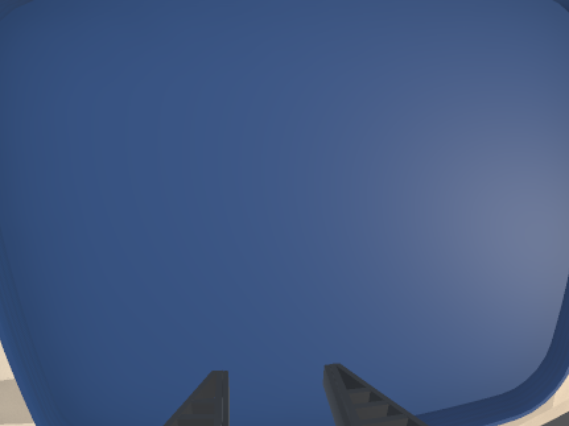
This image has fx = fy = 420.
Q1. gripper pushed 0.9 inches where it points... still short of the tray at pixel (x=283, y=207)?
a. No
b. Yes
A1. b.

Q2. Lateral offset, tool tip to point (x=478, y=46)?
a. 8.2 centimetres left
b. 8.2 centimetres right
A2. b.

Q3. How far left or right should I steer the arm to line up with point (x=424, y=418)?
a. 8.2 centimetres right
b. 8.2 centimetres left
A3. a.

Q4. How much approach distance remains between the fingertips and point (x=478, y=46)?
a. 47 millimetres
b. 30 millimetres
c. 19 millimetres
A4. a.

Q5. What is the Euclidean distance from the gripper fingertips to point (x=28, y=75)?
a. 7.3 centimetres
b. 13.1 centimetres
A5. b.

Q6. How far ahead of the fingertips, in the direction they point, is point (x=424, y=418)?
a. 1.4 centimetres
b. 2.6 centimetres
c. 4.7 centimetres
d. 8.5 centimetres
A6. c.

